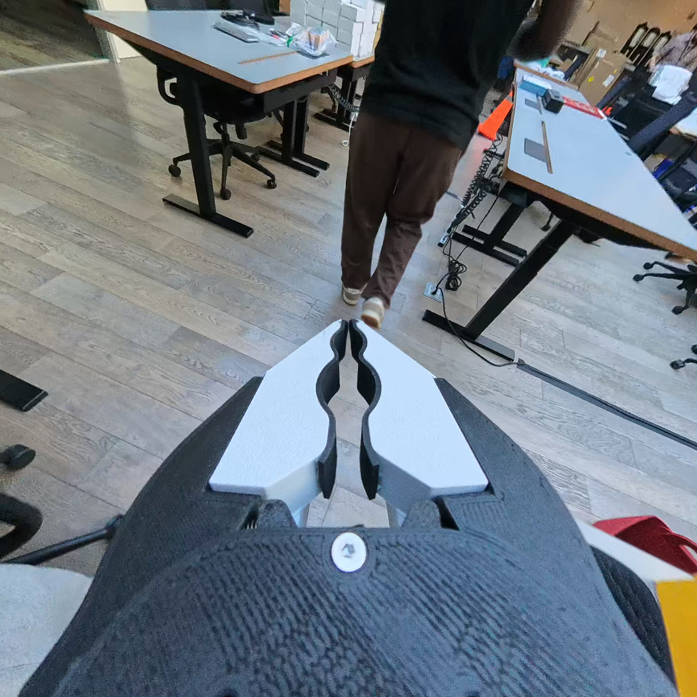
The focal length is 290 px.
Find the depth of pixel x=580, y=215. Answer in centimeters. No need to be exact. 106 cm.
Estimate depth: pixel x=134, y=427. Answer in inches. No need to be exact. 41 in.
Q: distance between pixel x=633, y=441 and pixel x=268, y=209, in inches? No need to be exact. 100 in.
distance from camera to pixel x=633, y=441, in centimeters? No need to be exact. 153 cm.
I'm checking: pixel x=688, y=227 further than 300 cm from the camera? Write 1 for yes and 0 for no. 0
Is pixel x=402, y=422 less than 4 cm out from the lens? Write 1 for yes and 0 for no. 0
